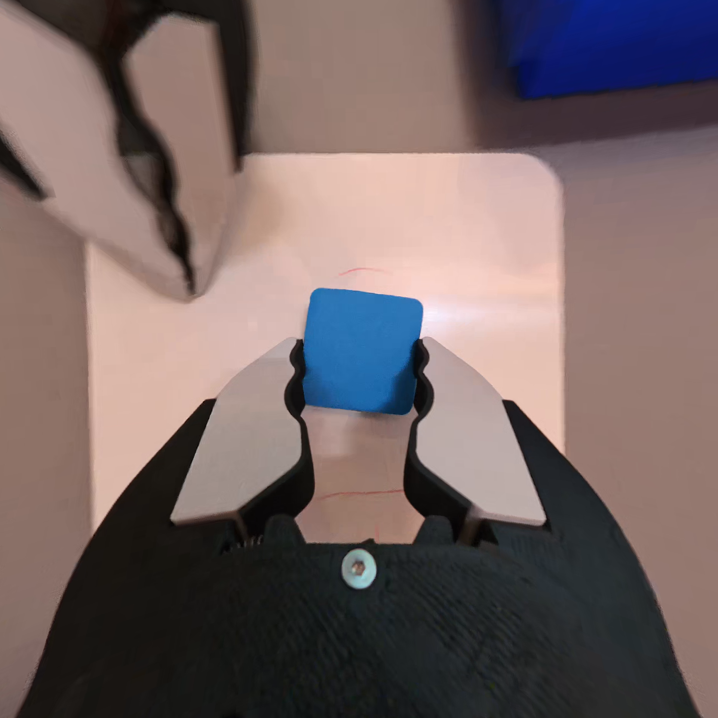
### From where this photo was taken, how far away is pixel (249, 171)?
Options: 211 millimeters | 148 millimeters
148 millimeters

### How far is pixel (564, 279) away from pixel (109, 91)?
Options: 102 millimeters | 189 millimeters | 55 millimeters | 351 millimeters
189 millimeters

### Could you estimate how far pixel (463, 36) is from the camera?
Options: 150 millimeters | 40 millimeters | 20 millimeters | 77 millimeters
150 millimeters

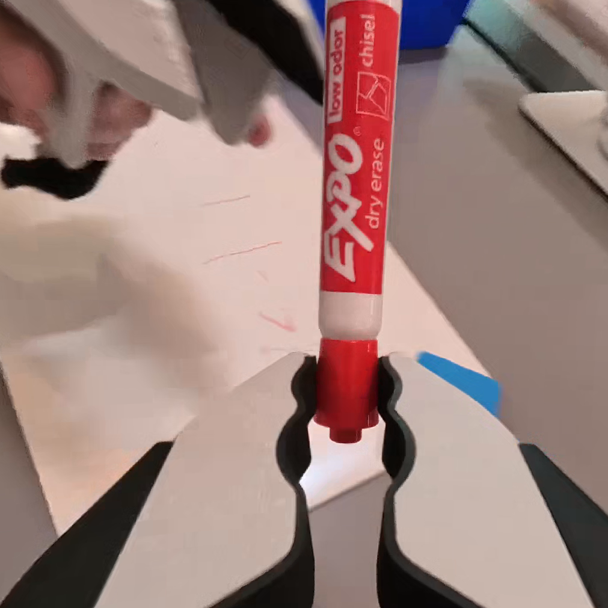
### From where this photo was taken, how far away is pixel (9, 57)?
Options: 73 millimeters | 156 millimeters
156 millimeters

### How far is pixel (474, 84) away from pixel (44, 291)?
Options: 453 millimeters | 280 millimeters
453 millimeters

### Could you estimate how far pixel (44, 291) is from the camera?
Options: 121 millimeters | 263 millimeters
263 millimeters

